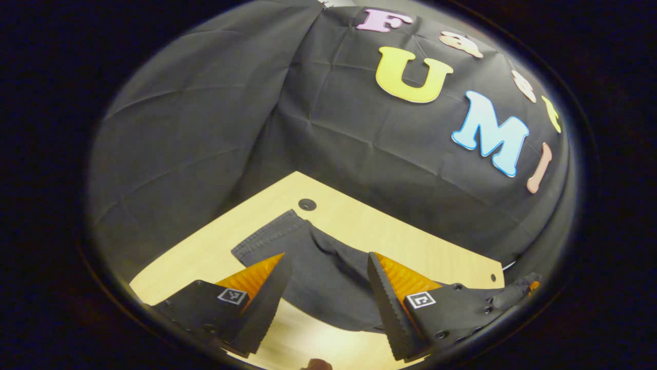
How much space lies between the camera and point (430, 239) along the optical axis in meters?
0.477

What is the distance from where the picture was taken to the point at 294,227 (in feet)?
1.308

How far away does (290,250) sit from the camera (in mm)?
342

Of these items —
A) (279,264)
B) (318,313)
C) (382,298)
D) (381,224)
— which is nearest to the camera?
(382,298)

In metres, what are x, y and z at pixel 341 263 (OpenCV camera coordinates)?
(0.026, 0.193, 0.338)

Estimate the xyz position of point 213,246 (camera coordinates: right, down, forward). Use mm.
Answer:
(-250, 142, 267)

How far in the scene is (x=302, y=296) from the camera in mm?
253

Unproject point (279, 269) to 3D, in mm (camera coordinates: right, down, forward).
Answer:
(-41, 74, 115)

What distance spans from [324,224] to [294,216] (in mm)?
84

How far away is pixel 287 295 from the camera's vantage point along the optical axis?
0.246 metres

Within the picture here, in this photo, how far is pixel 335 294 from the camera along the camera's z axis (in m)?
0.274

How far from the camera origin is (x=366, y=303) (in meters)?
0.260

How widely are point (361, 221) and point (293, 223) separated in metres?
0.205

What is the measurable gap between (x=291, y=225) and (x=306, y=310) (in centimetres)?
23.8

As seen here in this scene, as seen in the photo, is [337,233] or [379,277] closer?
[379,277]

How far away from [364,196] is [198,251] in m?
0.669

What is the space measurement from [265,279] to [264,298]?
0.063 feet

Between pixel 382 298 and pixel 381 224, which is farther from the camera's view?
pixel 381 224

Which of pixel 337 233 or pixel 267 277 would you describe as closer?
pixel 267 277

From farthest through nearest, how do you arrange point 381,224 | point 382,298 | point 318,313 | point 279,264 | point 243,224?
1. point 381,224
2. point 243,224
3. point 318,313
4. point 279,264
5. point 382,298

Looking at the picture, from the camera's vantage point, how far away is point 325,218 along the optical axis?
45.8 cm

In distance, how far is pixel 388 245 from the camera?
42.4 cm

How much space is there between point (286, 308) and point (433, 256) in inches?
18.10
